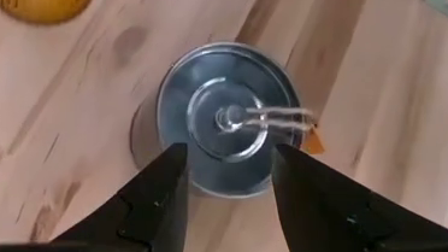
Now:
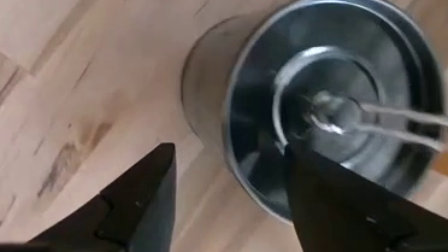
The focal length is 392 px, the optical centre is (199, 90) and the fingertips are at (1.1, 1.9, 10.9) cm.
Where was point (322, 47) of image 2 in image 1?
[214, 79]
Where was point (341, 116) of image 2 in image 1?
[235, 119]
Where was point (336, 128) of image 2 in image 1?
[234, 128]
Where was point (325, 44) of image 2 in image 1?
[216, 76]
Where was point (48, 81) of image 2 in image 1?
[23, 158]
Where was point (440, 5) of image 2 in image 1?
[309, 56]
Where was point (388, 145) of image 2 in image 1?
[271, 132]
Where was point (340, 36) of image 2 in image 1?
[226, 70]
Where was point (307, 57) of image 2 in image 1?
[207, 87]
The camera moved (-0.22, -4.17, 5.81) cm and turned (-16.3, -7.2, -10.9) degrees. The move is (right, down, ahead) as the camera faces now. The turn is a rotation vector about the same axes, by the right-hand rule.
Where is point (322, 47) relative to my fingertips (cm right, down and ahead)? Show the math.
Same point in image 1: (214, 79)
Lens distortion: small
Corrected for the turn = (214, 79) rotated by (16.3, 7.2, 10.9) degrees = (279, -29)
Disparity in y = -29 - 47 = -76 px
Pixels from centre = -29 - 90 = -119 px
Depth = (focal length × move down - pixels from centre × move ahead) / disparity = (392 × (-4.17) - (-119) × 5.81) / (-76) = (-1634.64 - (-691.39)) / (-76) = -943.25 / (-76) = 12.4 cm
Right of the camera = (x - centre x) × depth / focal length = (322 - 199) × 12.4 / 392 = 3.9 cm
Down from the camera = (y - centre y) × depth / focal length = (47 - 90) × 12.4 / 392 = -1.4 cm
From the fingertips = (right, down, depth) - fingertips = (3.9, -1.4, 12.4) - (1.1, 1.9, 10.9) = (2.8, -3.3, 1.5) cm
Is that point where the fingertips would close? no
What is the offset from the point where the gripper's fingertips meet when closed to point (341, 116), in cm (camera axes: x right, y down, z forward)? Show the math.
Same point in image 1: (235, 119)
Lens distortion: small
Corrected for the turn = (235, 119) rotated by (16.3, 7.2, 10.9) degrees = (291, 18)
Disparity in y = 18 - 116 = -98 px
Pixels from centre = 18 - 90 = -72 px
Depth = (focal length × move down - pixels from centre × move ahead) / disparity = (392 × (-4.17) - (-72) × 5.81) / (-98) = (-1634.64 - (-418.32)) / (-98) = -1216.32 / (-98) = 12.4 cm
Right of the camera = (x - centre x) × depth / focal length = (341 - 199) × 12.4 / 392 = 4.5 cm
Down from the camera = (y - centre y) × depth / focal length = (116 - 90) × 12.4 / 392 = 0.8 cm
From the fingertips = (right, down, depth) - fingertips = (4.5, 0.8, 12.4) - (1.1, 1.9, 10.9) = (3.4, -1.1, 1.5) cm
Is that point where the fingertips would close? no
